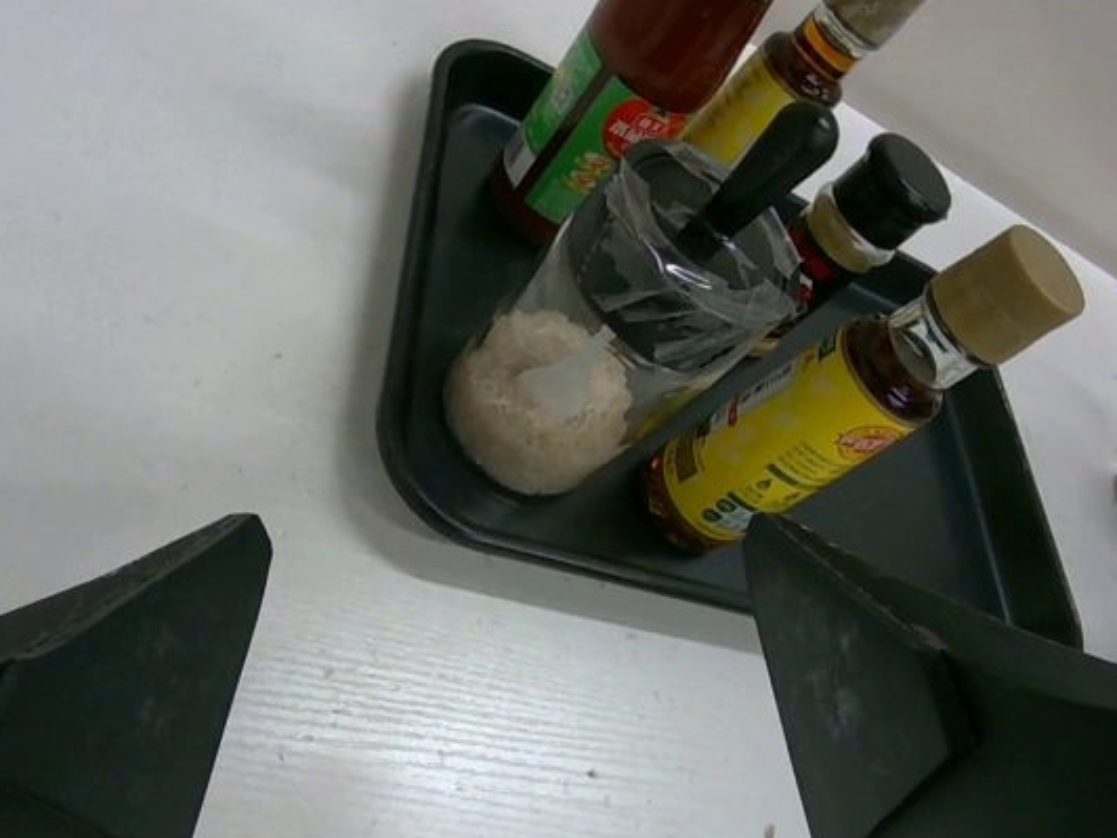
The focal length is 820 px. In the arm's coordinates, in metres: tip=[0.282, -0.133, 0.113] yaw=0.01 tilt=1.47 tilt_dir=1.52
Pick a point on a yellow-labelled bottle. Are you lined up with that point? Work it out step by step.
Yellow-labelled bottle: at (817, 410)
Spot straight below the gripper: (325, 678)
Gap right in the picture ≈ 0.111 m
Gap up in the picture ≈ 0.072 m
Picture right, in the arm's axes = (cos(yaw), sin(yaw)) = (cos(0.01), sin(0.01)) = (1.000, 0.010)
Picture up, in the arm's axes = (-sin(yaw), cos(yaw)) = (-0.010, 1.000)
Move = gap right × picture right + gap up × picture up = 0.111 × (1.000, 0.010) + 0.072 × (-0.010, 1.000) = (0.110, 0.073) m
New position = tip + move = (0.282, -0.133) + (0.110, 0.073) = (0.392, -0.060) m
Length of the move = √(0.110² + 0.073²) = 0.132 m
Lined up (within 0.02 m)? 0.132 ≥ 0.02, so no
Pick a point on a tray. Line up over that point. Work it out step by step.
Tray: at (964, 515)
Spot straight below the gripper: (325, 678)
Gap right in the picture ≈ 0.313 m
Gap up in the picture ≈ 0.126 m
Picture right, in the arm's axes = (cos(yaw), sin(yaw)) = (cos(0.01), sin(0.01)) = (1.000, 0.010)
Picture up, in the arm's axes = (-sin(yaw), cos(yaw)) = (-0.010, 1.000)
Move = gap right × picture right + gap up × picture up = 0.313 × (1.000, 0.010) + 0.126 × (-0.010, 1.000) = (0.312, 0.129) m
New position = tip + move = (0.282, -0.133) + (0.312, 0.129) = (0.594, -0.004) m
Length of the move = √(0.312² + 0.129²) = 0.338 m
Already lined up (within 0.02 m)? 0.338 ≥ 0.02, so no
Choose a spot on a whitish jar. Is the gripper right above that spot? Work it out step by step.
Whitish jar: at (546, 379)
Spot straight below the gripper: (325, 678)
Gap right in the picture ≈ 0.038 m
Gap up in the picture ≈ 0.079 m
Picture right, in the arm's axes = (cos(yaw), sin(yaw)) = (cos(0.01), sin(0.01)) = (1.000, 0.010)
Picture up, in the arm's axes = (-sin(yaw), cos(yaw)) = (-0.010, 1.000)
Move = gap right × picture right + gap up × picture up = 0.038 × (1.000, 0.010) + 0.079 × (-0.010, 1.000) = (0.037, 0.079) m
New position = tip + move = (0.282, -0.133) + (0.037, 0.079) = (0.319, -0.054) m
Length of the move = √(0.037² + 0.079²) = 0.087 m
Lined up (within 0.02 m)? 0.087 ≥ 0.02, so no
